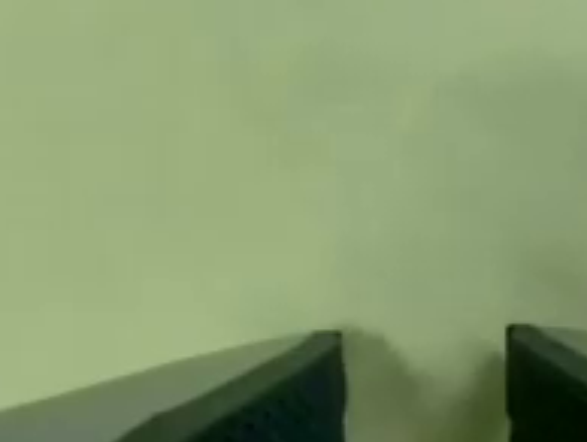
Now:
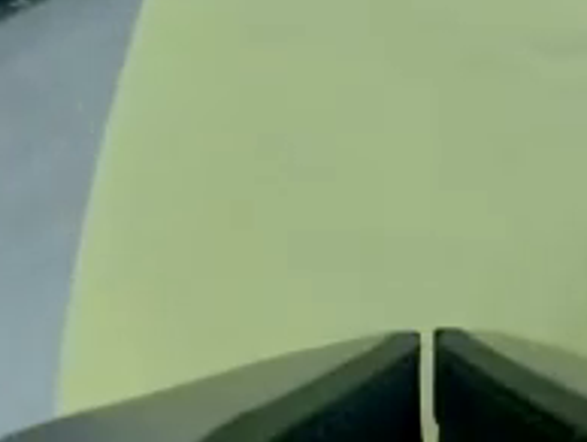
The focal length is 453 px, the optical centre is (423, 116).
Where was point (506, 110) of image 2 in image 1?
out of view
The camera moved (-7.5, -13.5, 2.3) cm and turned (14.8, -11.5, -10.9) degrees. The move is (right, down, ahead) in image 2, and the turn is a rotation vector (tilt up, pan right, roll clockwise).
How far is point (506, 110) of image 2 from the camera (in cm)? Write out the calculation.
In image 1: out of view, so can't triangulate
Depth by eye: about 21.5 cm
